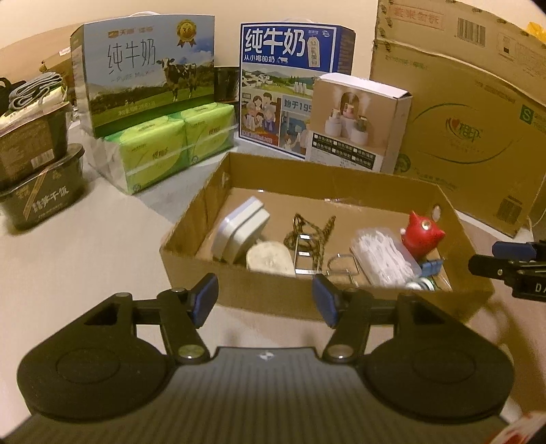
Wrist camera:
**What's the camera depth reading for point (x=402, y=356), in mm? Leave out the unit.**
52

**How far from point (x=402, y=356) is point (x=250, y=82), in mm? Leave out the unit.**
547

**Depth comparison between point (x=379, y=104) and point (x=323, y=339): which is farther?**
point (x=379, y=104)

